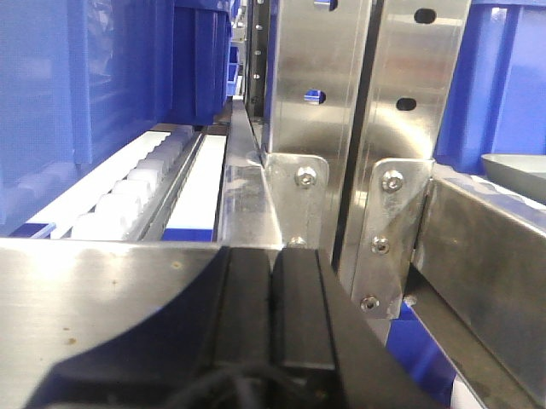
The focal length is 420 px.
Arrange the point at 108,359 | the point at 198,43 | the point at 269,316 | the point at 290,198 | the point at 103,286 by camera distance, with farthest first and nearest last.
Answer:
the point at 198,43
the point at 290,198
the point at 103,286
the point at 269,316
the point at 108,359

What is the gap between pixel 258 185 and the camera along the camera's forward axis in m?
0.211

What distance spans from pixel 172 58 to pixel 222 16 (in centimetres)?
13.5

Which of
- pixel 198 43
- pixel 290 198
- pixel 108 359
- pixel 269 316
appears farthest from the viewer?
pixel 198 43

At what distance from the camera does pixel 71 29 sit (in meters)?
0.233

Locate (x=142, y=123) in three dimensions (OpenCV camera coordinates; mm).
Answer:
(-114, -58, 398)

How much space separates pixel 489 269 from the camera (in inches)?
9.23

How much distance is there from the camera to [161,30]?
47.4cm

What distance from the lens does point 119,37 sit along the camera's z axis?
33.0cm

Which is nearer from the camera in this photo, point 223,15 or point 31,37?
point 31,37

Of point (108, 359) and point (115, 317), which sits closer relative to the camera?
point (108, 359)

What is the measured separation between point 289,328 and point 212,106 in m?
0.628

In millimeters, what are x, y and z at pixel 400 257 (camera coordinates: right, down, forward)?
(99, 52, 305)

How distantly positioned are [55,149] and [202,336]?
215 millimetres

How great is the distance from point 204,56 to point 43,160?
1.388 feet

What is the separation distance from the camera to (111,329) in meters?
0.142

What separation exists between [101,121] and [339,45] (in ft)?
0.543

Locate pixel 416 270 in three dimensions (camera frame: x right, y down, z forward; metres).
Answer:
(0.110, 0.061, 0.306)

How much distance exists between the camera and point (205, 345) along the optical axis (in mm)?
66

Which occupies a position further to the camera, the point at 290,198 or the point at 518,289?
the point at 290,198

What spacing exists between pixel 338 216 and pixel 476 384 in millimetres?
125

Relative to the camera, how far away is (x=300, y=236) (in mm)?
286

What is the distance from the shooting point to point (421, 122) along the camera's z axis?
0.266 m
